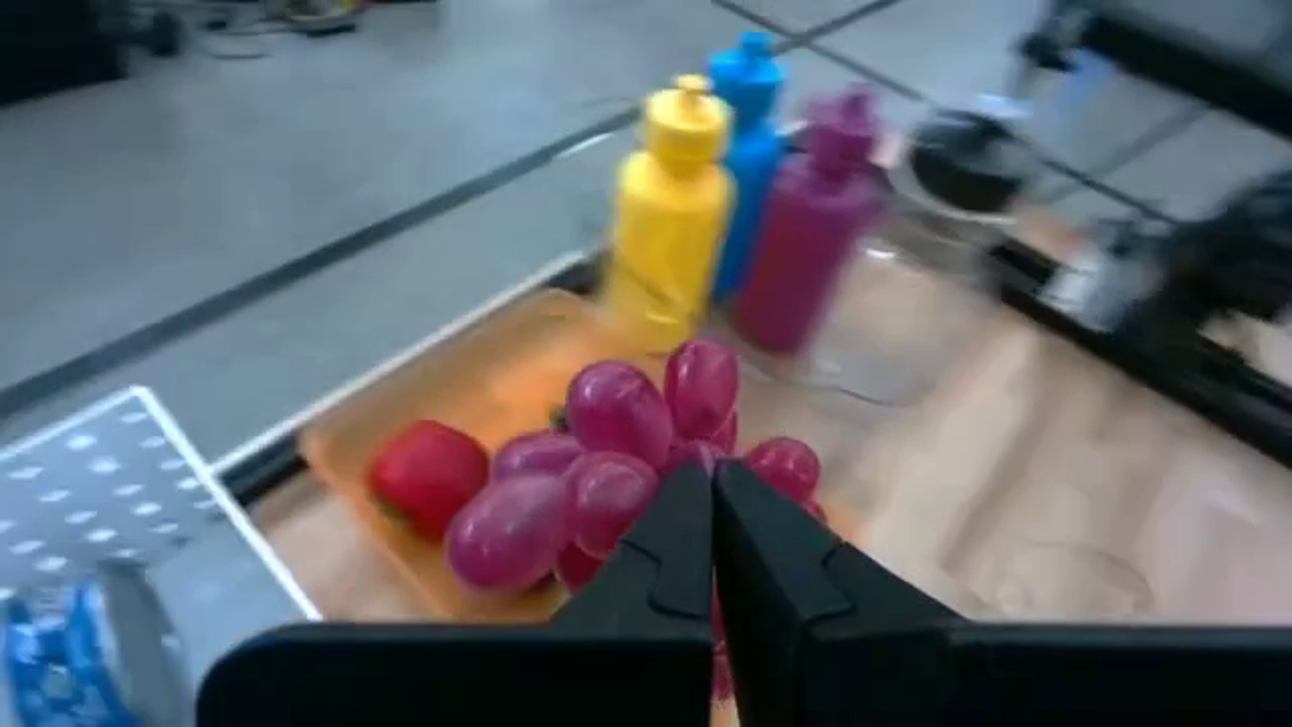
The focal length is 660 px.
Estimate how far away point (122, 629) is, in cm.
26.1
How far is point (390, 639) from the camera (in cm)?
3.5
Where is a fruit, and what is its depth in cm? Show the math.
Position in the image: (428, 475)
Opposite edges: (395, 512), (463, 432)
Span in the image = sqrt((463 - 395)^2 + (512 - 432)^2) = 105 px
Actual span: about 5.5 cm
Distance from the camera = focal length * actual span / span in the image = 660 * 5.5 / 105 = 34.6 cm
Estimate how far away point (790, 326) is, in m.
0.48
